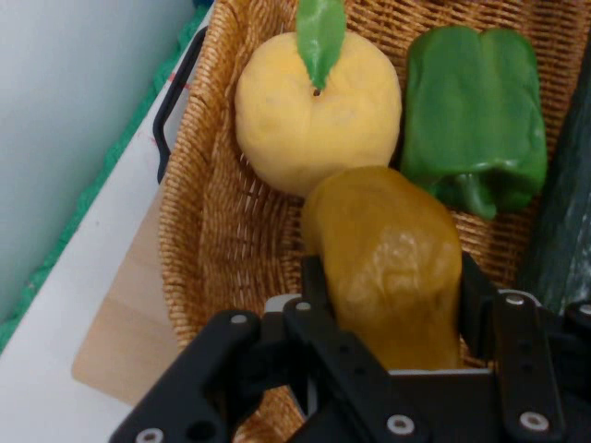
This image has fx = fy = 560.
**Question:** Estimate the distance between the camera and the green bell pepper at column 476, row 107. Answer in a sentence.
**Answer:** The green bell pepper at column 476, row 107 appears at a camera distance of 9.8 inches.

**Question:** How far is the green bell pepper at column 476, row 107 located from the green leaf at column 320, row 41? Answer in a sentence.
**Answer:** Going straight from the green bell pepper at column 476, row 107 to the green leaf at column 320, row 41 covers 3.0 inches.

**Question:** Identify whichever of the point at column 505, row 353 and the green leaf at column 320, row 41 lies farther from the camera. Answer in a sentence.
**Answer:** Comparing how far the point at column 505, row 353 and the green leaf at column 320, row 41 are from the camera, the farther is the green leaf at column 320, row 41.

**Question:** Where along the depth axis is the long dark cucumber at column 568, row 231, counting from the camera? Answer in a sentence.
**Answer:** The long dark cucumber at column 568, row 231 has a depth from the camera of 9.8 inches.

**Question:** From the long dark cucumber at column 568, row 231, how far is the wicker basket at column 208, row 231? Reply in plain English.
**Answer:** Straight-line distance, the long dark cucumber at column 568, row 231 to the wicker basket at column 208, row 231: 6.5 inches.

